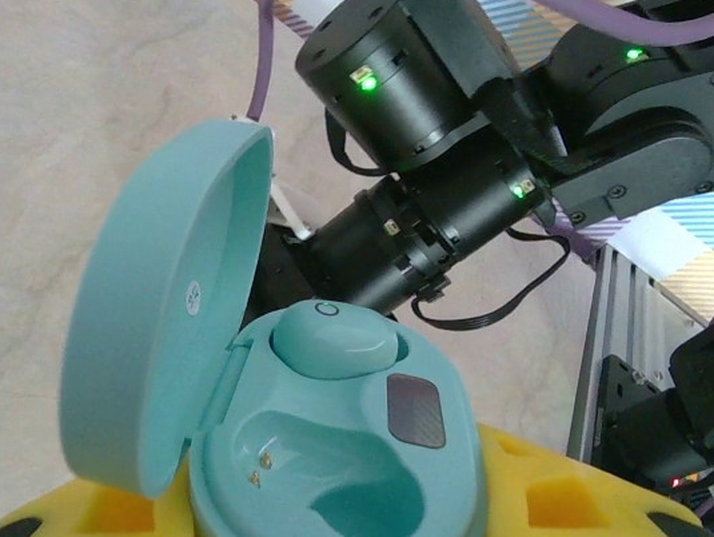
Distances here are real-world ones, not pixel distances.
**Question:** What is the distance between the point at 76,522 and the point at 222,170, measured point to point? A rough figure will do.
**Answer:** approx. 4 centimetres

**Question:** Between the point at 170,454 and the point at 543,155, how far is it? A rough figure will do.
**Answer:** approx. 18 centimetres

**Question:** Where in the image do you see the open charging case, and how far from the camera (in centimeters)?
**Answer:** 332,474, 7 centimetres

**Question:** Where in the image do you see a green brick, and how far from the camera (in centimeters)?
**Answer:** I don't see the green brick anywhere in the frame.

